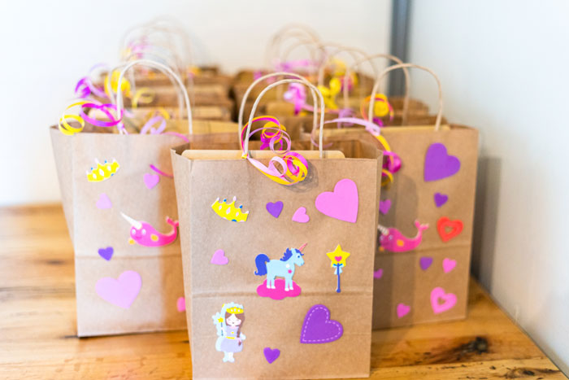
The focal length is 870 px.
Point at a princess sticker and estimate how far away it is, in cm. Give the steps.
Pixel: (229, 329)
Edges: (228, 360), (231, 302)
Span in pixels = sqrt((231 - 228)**2 + (360 - 302)**2) = 58 px
Physical span ~ 6.7 cm
Distance = focal length * physical span / span in pixels = 870 * 6.7 / 58 = 100.5 cm
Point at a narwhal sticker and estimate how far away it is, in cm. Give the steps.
Pixel: (150, 233)
Edges: (130, 230), (176, 236)
Span in pixels = sqrt((176 - 130)**2 + (236 - 230)**2) = 46 px
Physical span ~ 5.8 cm
Distance = focal length * physical span / span in pixels = 870 * 5.8 / 46 = 109.7 cm
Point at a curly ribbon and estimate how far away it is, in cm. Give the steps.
Pixel: (388, 151)
Edges: (353, 117), (396, 172)
Span in pixels = sqrt((396 - 353)**2 + (172 - 117)**2) = 70 px
Physical span ~ 8.5 cm
Distance = focal length * physical span / span in pixels = 870 * 8.5 / 70 = 105.6 cm
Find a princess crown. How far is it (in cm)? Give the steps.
Pixel: (229, 211)
Edges: (212, 204), (246, 216)
Span in pixels = sqrt((246 - 212)**2 + (216 - 204)**2) = 36 px
Physical span ~ 4.0 cm
Distance = focal length * physical span / span in pixels = 870 * 4.0 / 36 = 96.7 cm
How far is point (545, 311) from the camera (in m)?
1.058
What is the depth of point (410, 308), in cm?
112.3
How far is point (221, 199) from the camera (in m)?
0.955
